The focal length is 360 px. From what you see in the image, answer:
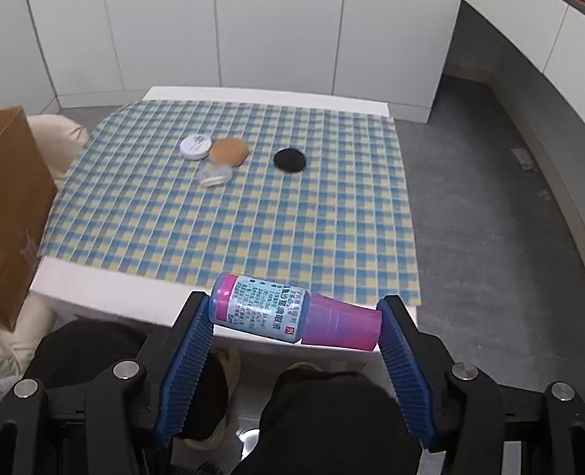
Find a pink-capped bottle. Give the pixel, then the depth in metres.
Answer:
(290, 312), 0.111 metres

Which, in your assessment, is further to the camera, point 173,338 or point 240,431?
point 240,431

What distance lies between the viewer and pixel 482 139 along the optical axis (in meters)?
1.430

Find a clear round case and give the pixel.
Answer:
(215, 176)

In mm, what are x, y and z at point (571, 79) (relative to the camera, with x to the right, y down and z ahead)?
(581, -312, 514)

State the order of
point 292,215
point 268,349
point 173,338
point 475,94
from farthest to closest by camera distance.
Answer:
point 475,94, point 292,215, point 268,349, point 173,338

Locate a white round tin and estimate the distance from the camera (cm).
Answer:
[196, 146], 59.3 cm

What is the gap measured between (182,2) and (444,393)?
1.428 meters

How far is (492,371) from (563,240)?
0.671m

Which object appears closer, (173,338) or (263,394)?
(173,338)

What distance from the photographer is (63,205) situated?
510mm

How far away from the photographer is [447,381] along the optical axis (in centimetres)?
7.3

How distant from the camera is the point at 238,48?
1243 millimetres

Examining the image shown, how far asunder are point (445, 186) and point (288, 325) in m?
1.275

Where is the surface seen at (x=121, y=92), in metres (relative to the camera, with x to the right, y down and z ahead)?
(-0.792, -0.658, 1.411)

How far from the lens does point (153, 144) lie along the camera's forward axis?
24.27 inches

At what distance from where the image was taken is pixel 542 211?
46.46 inches

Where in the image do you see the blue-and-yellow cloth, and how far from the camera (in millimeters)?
(267, 215), 527 millimeters

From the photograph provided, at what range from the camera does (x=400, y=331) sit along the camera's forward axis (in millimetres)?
96

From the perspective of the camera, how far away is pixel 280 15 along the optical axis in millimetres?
1126

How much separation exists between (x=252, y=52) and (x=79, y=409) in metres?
1.416
